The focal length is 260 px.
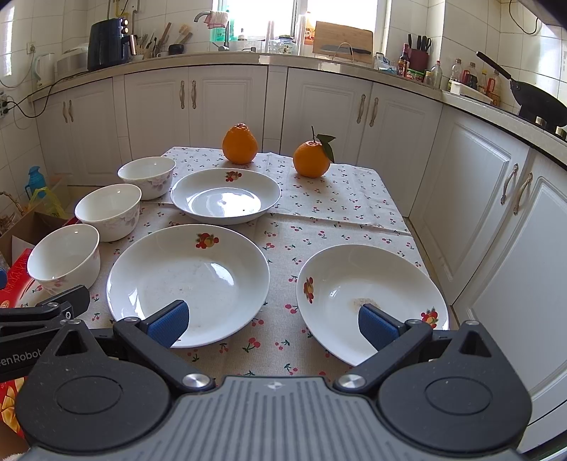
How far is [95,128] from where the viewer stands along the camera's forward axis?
116.4cm

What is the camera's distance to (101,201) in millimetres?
358

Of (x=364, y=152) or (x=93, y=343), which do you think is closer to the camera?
(x=93, y=343)

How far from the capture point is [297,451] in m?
0.04

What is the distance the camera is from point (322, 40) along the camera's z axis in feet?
3.85

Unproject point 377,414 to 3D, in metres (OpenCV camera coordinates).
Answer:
(0.022, 0.036, 0.044)

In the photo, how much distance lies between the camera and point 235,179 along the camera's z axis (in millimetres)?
491

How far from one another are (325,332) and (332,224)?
8.39 inches

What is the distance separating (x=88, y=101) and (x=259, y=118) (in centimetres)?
101.7

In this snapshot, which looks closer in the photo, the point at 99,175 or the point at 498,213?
the point at 498,213

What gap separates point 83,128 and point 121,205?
134.6 cm

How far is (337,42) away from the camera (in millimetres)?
1165

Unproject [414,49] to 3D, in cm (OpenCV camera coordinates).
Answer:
(83.1, -114.8, 108.1)

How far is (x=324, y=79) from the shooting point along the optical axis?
978 mm

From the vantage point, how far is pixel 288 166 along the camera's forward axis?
0.60 m

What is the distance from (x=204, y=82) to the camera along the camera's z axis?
1022 mm

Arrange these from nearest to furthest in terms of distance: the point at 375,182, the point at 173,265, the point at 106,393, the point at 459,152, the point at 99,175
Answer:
the point at 106,393, the point at 173,265, the point at 375,182, the point at 459,152, the point at 99,175

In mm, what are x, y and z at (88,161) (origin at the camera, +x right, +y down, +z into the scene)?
(-1170, -515, 1299)

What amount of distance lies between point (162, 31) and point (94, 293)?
174.7cm

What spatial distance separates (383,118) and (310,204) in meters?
0.88

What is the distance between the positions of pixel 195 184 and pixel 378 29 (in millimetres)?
1630

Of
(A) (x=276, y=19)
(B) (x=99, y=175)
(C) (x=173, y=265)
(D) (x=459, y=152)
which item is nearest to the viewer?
(C) (x=173, y=265)

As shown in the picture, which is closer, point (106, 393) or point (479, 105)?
point (106, 393)
